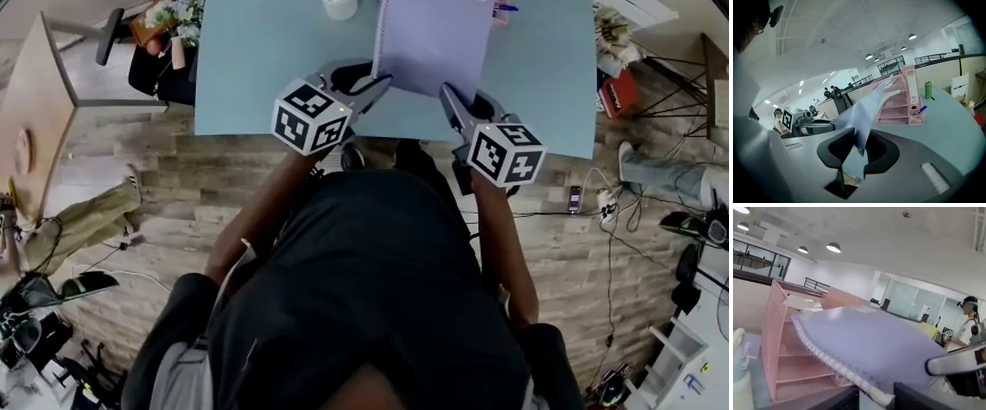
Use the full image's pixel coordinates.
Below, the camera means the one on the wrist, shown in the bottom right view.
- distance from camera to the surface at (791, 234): 559.1 cm.
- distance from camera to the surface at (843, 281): 560.9 cm.
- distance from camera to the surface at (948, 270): 316.8 cm.
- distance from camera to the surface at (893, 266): 413.0 cm.
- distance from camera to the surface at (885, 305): 420.5 cm.
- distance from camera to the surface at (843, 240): 532.7 cm.
